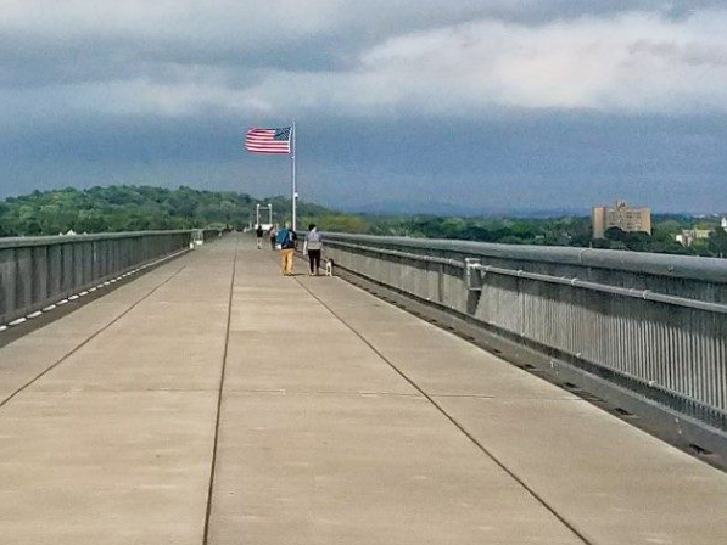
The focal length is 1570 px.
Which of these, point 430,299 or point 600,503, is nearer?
point 600,503

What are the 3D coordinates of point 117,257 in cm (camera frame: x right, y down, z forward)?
(-700, -43, 4421)

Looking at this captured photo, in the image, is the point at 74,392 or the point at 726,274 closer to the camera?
the point at 726,274

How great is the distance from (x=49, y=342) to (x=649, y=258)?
10153 millimetres

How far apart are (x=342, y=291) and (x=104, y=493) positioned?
93.9 feet

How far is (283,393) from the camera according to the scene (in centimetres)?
1436

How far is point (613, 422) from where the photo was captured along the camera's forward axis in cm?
1287

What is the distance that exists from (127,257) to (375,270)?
34.3 feet

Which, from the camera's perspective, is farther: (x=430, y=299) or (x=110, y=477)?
(x=430, y=299)

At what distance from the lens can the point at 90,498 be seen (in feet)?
29.0

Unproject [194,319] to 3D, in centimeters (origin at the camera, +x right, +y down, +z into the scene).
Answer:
(-275, 76, 2536)

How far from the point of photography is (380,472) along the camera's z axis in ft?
32.6

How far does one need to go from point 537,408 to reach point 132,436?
3.91 meters

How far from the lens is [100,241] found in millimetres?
38843

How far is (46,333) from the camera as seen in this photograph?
21.8 metres

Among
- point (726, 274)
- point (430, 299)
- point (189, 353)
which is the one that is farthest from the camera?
point (430, 299)

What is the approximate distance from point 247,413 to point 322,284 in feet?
95.9

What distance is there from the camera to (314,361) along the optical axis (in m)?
17.7

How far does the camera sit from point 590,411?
1359 centimetres

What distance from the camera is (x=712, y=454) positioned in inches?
436

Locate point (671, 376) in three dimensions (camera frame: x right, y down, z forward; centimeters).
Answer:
(229, 78, 1219)

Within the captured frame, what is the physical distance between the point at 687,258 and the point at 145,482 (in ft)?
14.5

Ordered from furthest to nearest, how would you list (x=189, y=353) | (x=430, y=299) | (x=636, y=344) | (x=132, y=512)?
(x=430, y=299) → (x=189, y=353) → (x=636, y=344) → (x=132, y=512)
